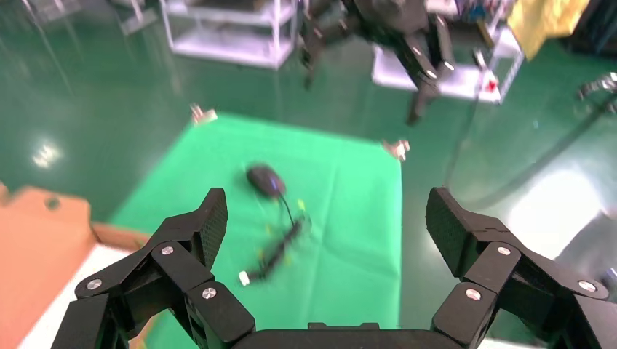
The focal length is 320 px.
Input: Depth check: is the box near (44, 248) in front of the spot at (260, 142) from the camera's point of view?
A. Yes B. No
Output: A.
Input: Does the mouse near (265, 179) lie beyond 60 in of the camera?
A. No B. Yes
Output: A.
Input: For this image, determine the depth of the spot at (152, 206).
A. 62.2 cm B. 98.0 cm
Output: A.
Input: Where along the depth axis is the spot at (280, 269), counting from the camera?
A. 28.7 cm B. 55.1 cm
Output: B.
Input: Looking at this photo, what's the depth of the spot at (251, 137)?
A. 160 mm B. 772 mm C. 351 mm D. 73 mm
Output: B.
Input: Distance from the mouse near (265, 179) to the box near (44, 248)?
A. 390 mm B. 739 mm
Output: A.
